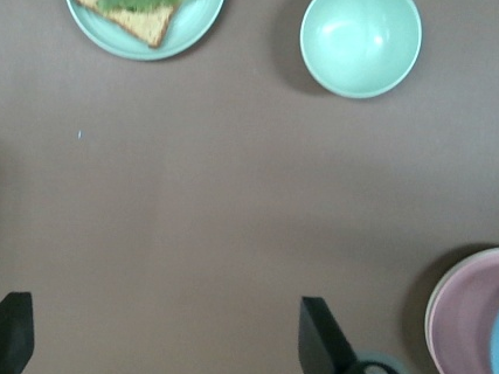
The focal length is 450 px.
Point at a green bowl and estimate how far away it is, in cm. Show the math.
Location: (361, 33)
Edges: (300, 35), (421, 35)
Size in the image = 421 - 300 = 121 px
Physical size ≈ 13.4 cm
Distance from the camera = focal length * physical size / size in the image = 450 * 13.4 / 121 = 49.8 cm
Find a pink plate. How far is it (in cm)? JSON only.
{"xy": [470, 293], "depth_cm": 55.3}
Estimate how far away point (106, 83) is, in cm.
57.5
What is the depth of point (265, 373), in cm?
60.2
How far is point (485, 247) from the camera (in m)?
0.576
